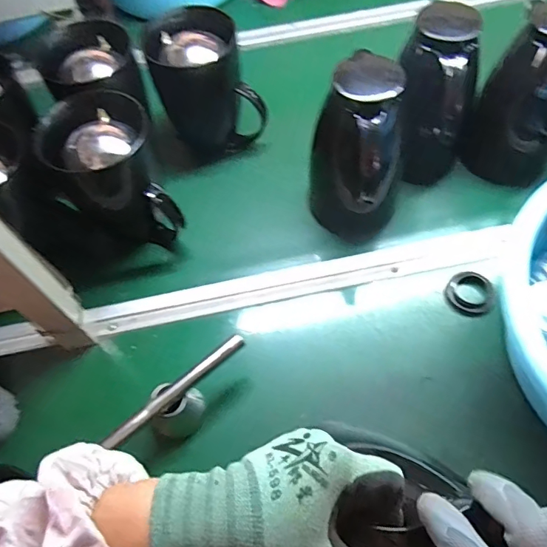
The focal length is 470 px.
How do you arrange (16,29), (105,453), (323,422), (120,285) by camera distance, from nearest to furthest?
(105,453) < (323,422) < (120,285) < (16,29)

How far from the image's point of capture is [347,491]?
0.279 meters

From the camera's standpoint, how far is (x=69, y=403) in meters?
0.583

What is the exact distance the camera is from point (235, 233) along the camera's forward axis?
0.719 m

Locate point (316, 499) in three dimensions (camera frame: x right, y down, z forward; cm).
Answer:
(2.5, 13.0, 27.2)

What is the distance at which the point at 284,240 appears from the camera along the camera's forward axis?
73.6 centimetres

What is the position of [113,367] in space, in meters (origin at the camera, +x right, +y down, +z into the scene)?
(-0.205, 0.120, 0.605)

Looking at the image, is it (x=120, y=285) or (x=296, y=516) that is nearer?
(x=296, y=516)

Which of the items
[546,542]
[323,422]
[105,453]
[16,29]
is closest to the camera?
[546,542]

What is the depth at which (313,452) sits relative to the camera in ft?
0.954

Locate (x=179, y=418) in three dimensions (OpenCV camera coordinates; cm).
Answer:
(-10.3, 16.0, 52.1)

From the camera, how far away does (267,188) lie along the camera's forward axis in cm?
77.2

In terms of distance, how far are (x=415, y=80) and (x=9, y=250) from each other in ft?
1.670

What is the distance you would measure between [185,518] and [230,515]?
0.089 ft

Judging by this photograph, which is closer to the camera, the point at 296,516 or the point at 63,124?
the point at 296,516

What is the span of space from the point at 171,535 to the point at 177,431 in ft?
0.845

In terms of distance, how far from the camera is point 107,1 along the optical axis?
2.927 feet

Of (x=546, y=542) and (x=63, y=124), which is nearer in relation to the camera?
(x=546, y=542)

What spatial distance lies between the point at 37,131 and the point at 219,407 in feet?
1.236

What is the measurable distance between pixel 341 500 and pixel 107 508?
0.459 feet

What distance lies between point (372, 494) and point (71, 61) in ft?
2.015

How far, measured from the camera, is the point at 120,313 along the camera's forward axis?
0.615m

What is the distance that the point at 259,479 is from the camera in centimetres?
28.5
